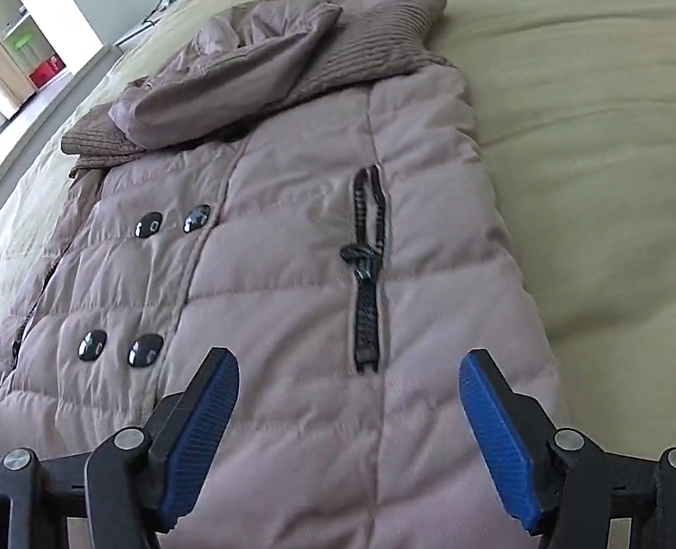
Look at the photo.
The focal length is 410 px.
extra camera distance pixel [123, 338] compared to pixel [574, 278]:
6.4 cm.
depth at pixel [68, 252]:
37.1 cm.
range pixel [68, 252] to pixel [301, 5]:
37.0 cm.
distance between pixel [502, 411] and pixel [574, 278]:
14.7 cm.
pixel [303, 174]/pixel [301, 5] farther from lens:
Pixel [301, 5].
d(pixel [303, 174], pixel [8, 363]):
34.3 cm.
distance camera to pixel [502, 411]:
8.7 cm.
